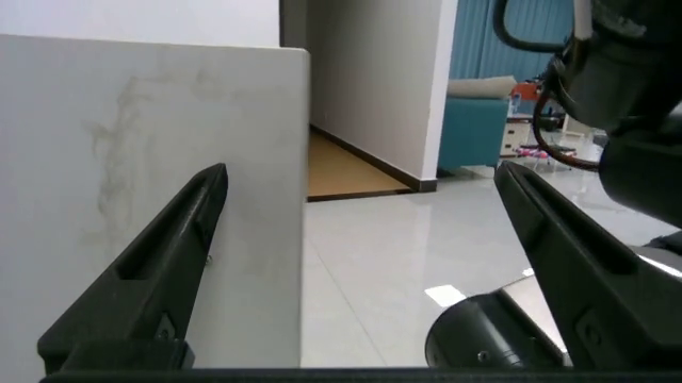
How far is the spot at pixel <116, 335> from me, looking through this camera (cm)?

approximately 6.5 centimetres

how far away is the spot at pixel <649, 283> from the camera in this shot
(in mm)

approximately 75 millimetres

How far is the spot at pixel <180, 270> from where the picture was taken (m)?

approximately 0.089 metres

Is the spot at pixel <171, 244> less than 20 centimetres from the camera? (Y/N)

Y

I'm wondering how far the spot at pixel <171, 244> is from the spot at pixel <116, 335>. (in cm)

approximately 2.7 centimetres

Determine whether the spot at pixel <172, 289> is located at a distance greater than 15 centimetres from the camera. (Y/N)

N

